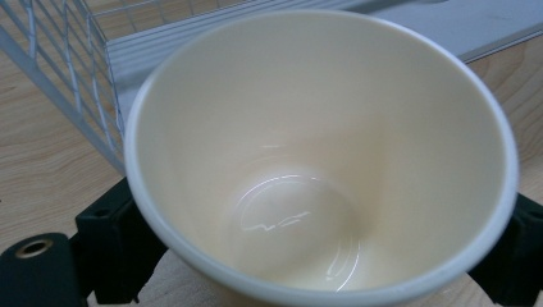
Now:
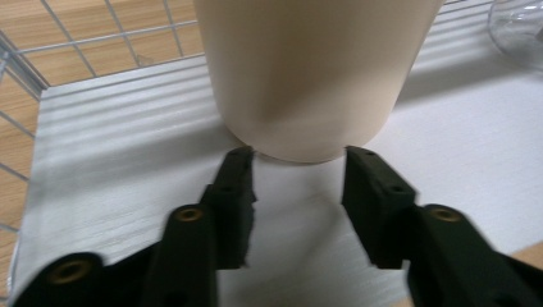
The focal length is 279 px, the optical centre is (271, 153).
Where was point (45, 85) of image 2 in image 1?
[104, 40]
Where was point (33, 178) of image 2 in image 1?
[116, 81]
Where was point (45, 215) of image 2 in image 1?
[130, 96]
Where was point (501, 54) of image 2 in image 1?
out of view
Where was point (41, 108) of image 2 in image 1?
[109, 50]
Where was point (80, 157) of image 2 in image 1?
[142, 69]
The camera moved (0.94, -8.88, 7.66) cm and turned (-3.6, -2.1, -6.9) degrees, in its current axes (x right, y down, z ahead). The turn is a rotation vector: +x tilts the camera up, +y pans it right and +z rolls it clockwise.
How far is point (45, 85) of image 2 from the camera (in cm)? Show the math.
Same point in image 1: (104, 40)
Lens distortion: small
Without the rotation = (104, 40) rotated by (3.6, 2.1, 6.9) degrees = (129, 3)
Parallax in x = 129 - 45 = 84 px
Pixels from centre = 129 - 271 = -142 px
Depth = (focal length × move right - pixels from centre × move ahead) / parallax = (279 × 0.94 - (-142) × 7.66) / 84 = (262.26 - (-1087.72)) / 84 = 1349.98 / 84 = 16.1 cm
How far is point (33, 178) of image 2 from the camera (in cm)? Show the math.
Same point in image 1: (116, 81)
Lens distortion: small
Without the rotation = (116, 81) rotated by (3.6, 2.1, 6.9) degrees = (137, 46)
Parallax in y = 46 - 178 = -132 px
Pixels from centre = 46 - 153 = -107 px
Depth = (focal length × move down - pixels from centre × move ahead) / parallax = (279 × (-8.88) - (-107) × 7.66) / (-132) = (-2477.52 - (-819.62)) / (-132) = -1657.9 / (-132) = 12.6 cm
